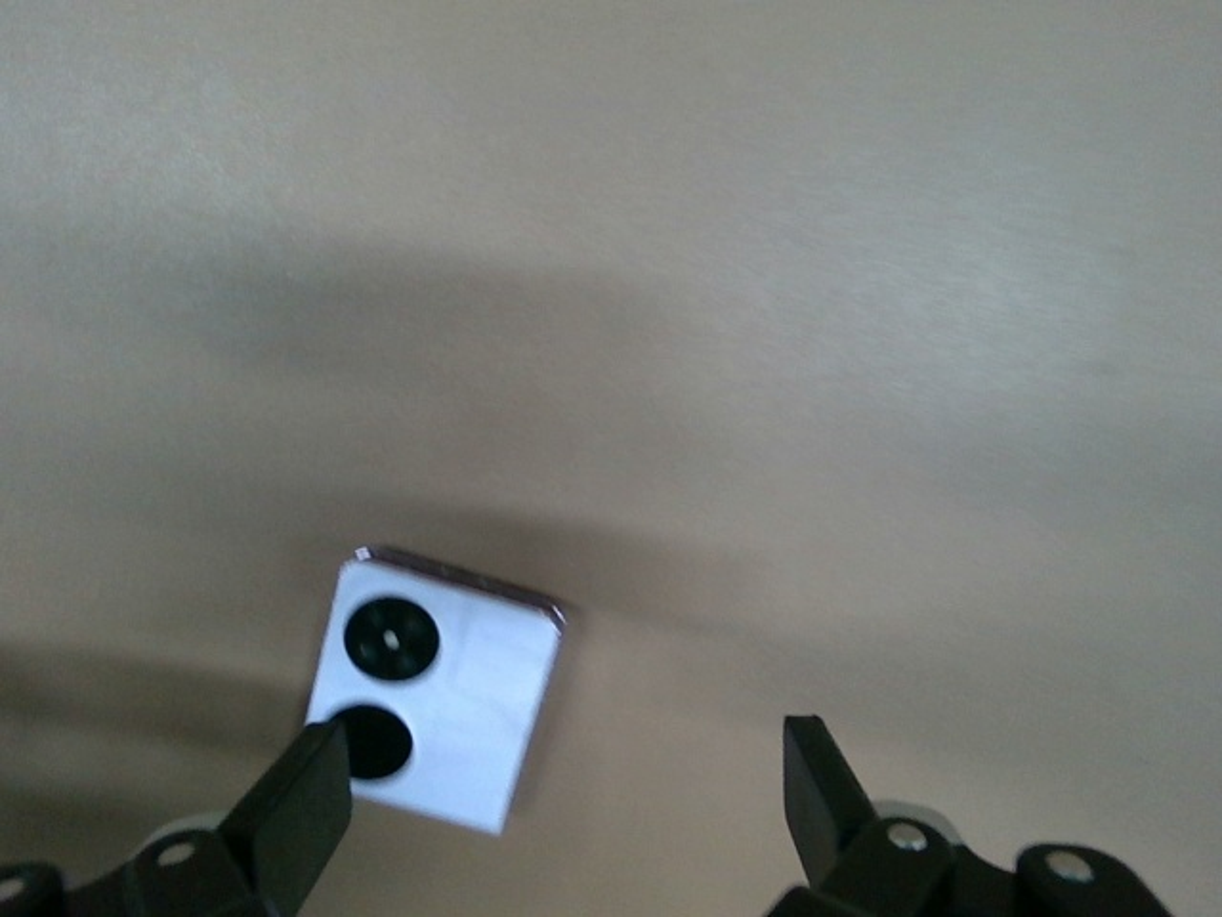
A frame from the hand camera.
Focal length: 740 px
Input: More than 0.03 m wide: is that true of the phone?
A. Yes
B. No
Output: A. Yes
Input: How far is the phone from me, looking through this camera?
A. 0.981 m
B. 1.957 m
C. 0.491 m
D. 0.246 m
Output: D. 0.246 m
